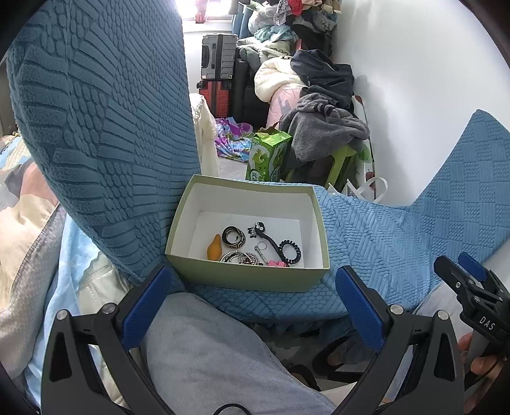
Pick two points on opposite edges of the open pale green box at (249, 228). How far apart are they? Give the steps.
True size ≈ 19.5 cm
Edge pixels: (244, 289), (254, 183)
Size in the image = sqrt((254 - 244)^2 + (289 - 183)^2) = 106 px
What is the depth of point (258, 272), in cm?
26.8
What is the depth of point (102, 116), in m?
0.12
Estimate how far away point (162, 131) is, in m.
0.26
